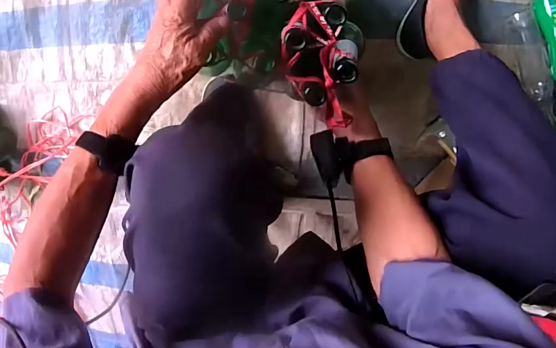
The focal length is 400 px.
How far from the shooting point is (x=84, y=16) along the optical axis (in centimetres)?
64.1

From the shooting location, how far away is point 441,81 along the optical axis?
1.736ft

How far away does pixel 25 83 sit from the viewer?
2.293 feet

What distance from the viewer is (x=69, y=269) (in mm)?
326

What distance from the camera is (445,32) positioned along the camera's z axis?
1.814 feet

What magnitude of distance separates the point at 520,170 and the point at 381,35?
39.9cm

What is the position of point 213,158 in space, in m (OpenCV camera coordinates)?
(-0.046, -0.011, 0.279)

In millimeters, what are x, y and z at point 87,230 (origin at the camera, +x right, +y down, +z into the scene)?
(-178, 60, 347)

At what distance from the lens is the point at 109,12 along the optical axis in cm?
63.5

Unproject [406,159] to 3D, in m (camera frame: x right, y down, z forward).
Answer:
(0.261, -0.023, 0.782)

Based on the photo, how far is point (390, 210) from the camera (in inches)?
16.78

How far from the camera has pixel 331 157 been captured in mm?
494

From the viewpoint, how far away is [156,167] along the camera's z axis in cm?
27.7
